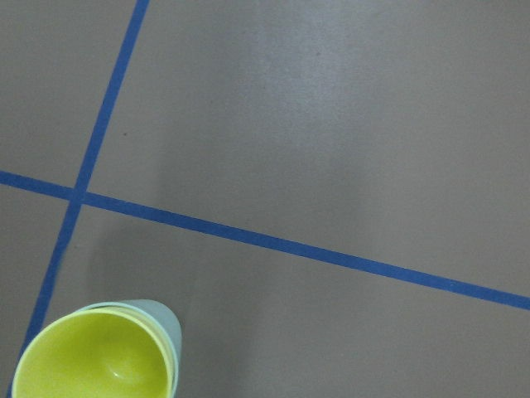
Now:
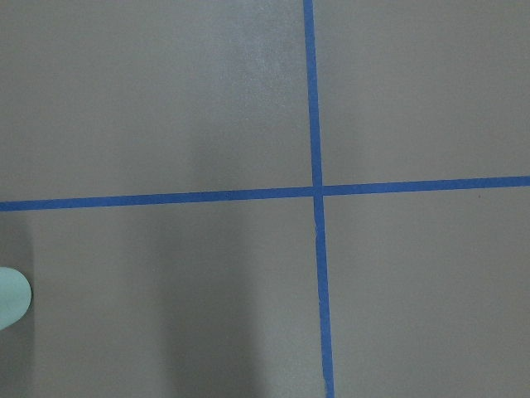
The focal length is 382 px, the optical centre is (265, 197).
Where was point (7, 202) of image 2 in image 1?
[188, 218]
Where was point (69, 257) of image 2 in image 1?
[250, 310]
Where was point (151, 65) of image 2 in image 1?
[403, 102]
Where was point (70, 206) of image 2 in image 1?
[267, 246]
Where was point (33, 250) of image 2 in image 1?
[206, 289]
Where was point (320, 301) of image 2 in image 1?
out of view
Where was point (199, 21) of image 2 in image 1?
[470, 68]
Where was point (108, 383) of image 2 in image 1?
out of view
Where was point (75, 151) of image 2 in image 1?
[289, 178]
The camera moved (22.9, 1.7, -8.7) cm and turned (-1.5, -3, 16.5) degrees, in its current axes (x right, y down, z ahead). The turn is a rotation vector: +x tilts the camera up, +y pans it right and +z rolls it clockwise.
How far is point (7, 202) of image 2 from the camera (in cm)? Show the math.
Match in image 1: (188, 218)
Lens distortion: small
Corrected for the turn = (188, 218) rotated by (1.5, 3, -16.5) degrees = (216, 226)
Shift in x = 216 - 7 = 209 px
Pixels from centre = 216 - 265 = -49 px
Depth = (focal length * move right - pixels from centre * move ahead) / shift = (382 * 22.9 - (-49) * (-8.7)) / 209 = (8747.8 - 426.3) / 209 = 8321.5 / 209 = 39.8 cm
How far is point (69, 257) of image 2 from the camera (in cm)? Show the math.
Match in image 1: (250, 310)
Lens distortion: small
Corrected for the turn = (250, 310) rotated by (1.5, 3, -16.5) degrees = (301, 296)
Shift in x = 301 - 69 = 232 px
Pixels from centre = 301 - 265 = 36 px
Depth = (focal length * move right - pixels from centre * move ahead) / shift = (382 * 22.9 - 36 * (-8.7)) / 232 = (8747.8 - (-313.2)) / 232 = 9061 / 232 = 39.1 cm
